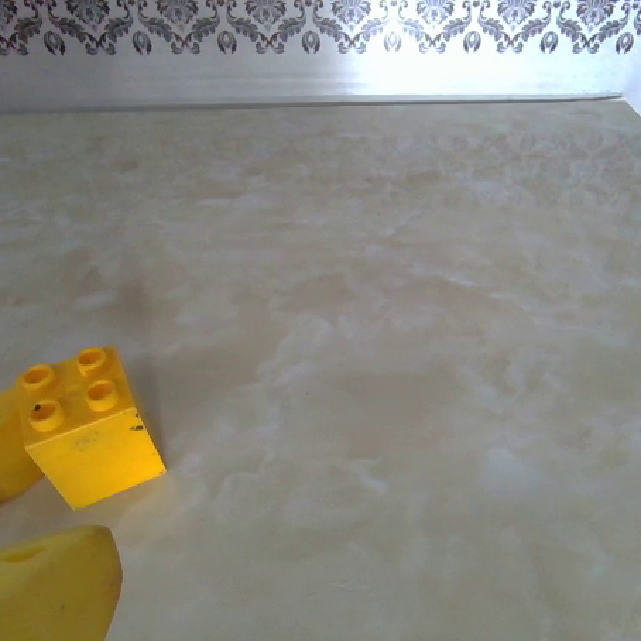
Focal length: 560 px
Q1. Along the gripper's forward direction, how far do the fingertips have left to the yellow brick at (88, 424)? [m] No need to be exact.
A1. 0.07 m

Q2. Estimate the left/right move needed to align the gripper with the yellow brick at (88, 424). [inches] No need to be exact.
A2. 4 in left

